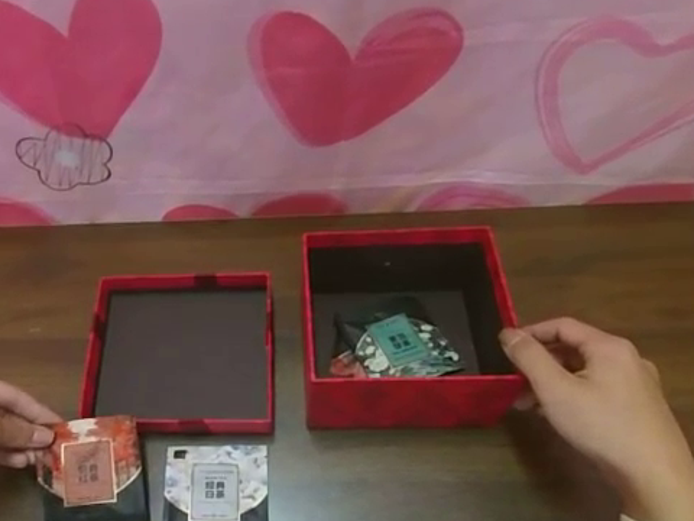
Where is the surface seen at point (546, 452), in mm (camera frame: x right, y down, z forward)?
(146, 161, 532)

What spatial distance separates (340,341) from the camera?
0.580m

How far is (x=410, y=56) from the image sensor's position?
535mm

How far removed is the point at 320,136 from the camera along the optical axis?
1.948 feet

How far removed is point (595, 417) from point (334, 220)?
1.091ft

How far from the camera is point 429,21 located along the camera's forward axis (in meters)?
0.513

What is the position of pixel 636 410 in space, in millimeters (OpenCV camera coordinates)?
(162, 97, 419)

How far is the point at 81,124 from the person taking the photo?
549 millimetres

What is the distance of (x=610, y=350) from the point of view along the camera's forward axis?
454 mm

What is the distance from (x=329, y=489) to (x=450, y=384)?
12.8 cm

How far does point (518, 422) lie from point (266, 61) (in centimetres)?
36.3

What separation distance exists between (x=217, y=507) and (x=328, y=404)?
0.120 m

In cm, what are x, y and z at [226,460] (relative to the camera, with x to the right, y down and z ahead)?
(-9.3, 17.3, 50.6)

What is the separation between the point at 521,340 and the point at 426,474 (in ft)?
0.455

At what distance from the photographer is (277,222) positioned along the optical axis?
66.7 centimetres

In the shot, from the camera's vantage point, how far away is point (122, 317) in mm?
577

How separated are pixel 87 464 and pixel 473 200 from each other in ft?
1.472

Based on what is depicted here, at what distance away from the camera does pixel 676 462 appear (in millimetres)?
403
